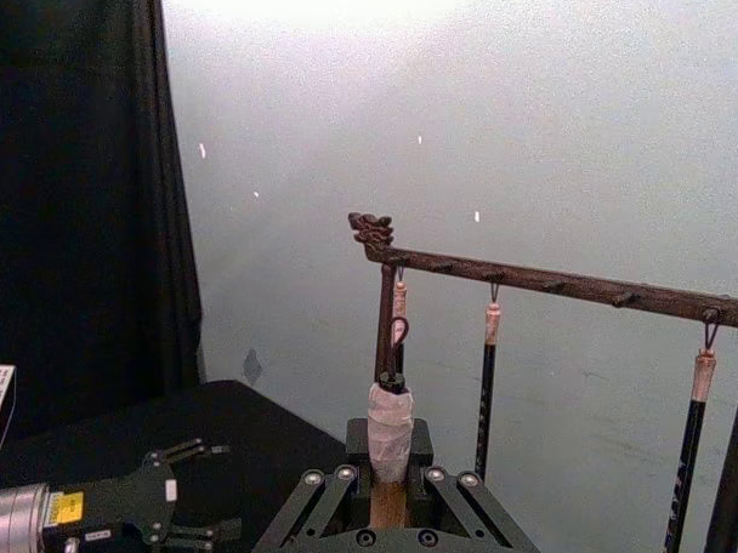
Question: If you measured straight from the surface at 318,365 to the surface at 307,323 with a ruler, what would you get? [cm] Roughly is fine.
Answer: 7 centimeters

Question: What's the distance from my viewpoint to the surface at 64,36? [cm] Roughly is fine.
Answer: 83 centimeters

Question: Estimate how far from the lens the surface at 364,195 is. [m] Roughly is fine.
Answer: 0.62 meters

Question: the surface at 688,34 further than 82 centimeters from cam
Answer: no

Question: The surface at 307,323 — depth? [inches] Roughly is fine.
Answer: 30 inches

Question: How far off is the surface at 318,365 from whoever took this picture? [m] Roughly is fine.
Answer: 0.75 meters

